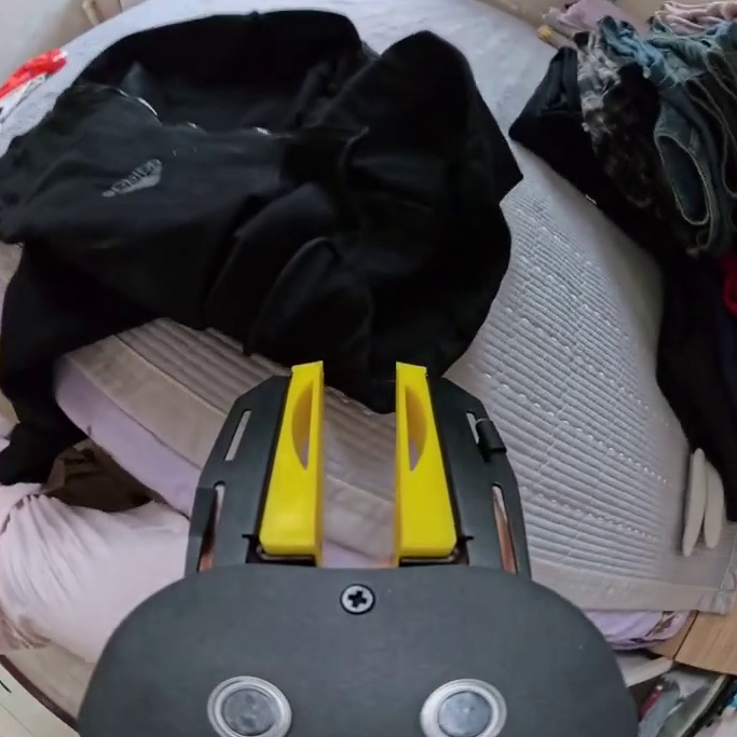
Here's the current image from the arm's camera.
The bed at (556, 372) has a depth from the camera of 23.2 centimeters.
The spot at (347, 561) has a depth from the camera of 18.0 centimeters.
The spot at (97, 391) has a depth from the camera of 17.4 centimeters.
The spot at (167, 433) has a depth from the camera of 17.9 centimeters.
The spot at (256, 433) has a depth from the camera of 8.3 centimeters.
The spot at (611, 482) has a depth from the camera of 21.8 centimeters.
